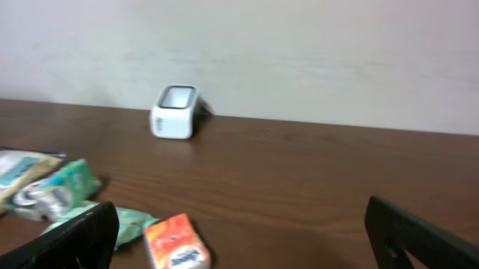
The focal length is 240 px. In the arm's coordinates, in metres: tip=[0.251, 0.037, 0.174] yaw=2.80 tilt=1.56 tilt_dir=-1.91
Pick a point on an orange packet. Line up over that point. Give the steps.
Orange packet: pixel (177, 249)
Where the gripper would land: below the image
Error right in the image ~ -0.065 m
Error up in the image ~ 0.104 m
Image right, in the arm's axes = (cos(yaw), sin(yaw)) = (cos(2.80), sin(2.80)) = (-0.942, 0.335)
Image up, in the arm's axes = (-sin(yaw), cos(yaw)) = (-0.335, -0.942)
Move = error right * image right + error up * image up = -0.065 * (-0.942, 0.335) + 0.104 * (-0.335, -0.942) = (0.026, -0.120) m
New position = tip + move = (0.251, 0.037) + (0.026, -0.120) = (0.277, -0.083) m
Length of the move = sqrt(0.026**2 + (-0.120)**2) = 0.123 m
Already lined up (within 0.02 m)? 0.123 >= 0.02, so no
